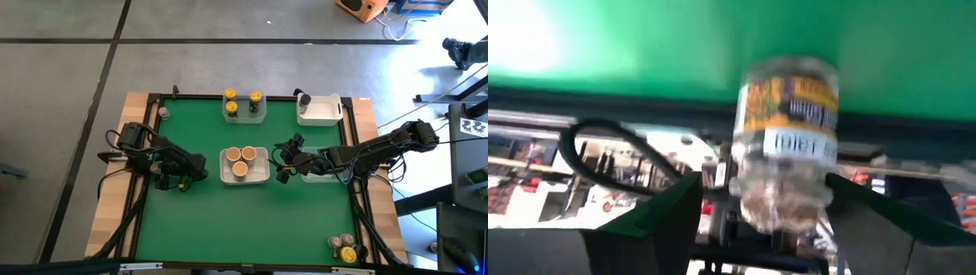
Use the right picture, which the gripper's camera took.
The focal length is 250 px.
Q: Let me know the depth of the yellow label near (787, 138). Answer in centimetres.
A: Around 8.3 centimetres.
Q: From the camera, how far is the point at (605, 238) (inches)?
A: 1.6 inches, roughly.
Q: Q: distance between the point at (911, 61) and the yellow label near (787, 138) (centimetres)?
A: About 5.0 centimetres.
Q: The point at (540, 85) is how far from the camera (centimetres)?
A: Maybe 14.3 centimetres.
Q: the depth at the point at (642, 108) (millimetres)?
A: Approximately 144 millimetres.
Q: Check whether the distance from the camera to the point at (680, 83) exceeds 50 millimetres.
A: yes
